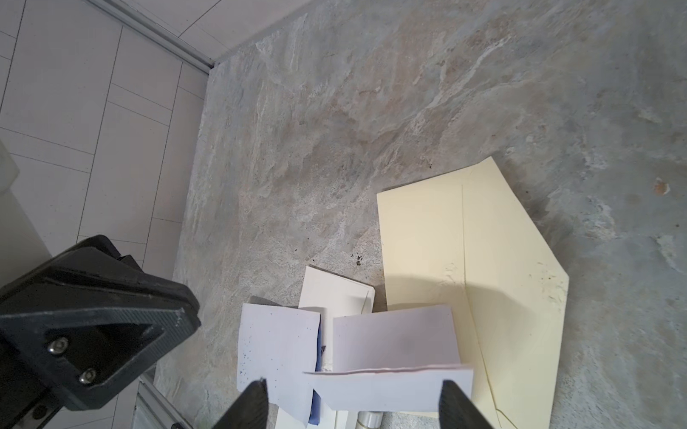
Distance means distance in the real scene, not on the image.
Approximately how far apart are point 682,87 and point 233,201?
57.1cm

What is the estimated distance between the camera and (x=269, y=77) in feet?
1.811

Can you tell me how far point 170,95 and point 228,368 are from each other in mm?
611

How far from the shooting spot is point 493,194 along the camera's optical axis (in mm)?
267

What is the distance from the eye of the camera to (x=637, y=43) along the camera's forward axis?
0.229 metres

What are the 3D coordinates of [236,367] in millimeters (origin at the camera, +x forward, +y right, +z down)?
(453, -173, 235)

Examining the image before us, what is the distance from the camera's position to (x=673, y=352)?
180 mm

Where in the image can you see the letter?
(394, 341)

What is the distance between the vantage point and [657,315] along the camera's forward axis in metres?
0.188

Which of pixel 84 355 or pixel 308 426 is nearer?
pixel 84 355

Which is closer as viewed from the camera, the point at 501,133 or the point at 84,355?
the point at 84,355

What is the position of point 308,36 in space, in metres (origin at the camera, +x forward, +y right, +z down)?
(0.499, -0.058, -0.276)

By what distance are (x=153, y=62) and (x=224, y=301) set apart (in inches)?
21.95

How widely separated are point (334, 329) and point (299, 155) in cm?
26.2

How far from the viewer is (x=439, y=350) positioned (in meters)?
0.259

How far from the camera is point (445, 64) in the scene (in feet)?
1.079

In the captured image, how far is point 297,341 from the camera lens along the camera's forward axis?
0.377 metres

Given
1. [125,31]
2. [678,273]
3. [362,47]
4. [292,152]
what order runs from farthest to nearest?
[125,31], [292,152], [362,47], [678,273]
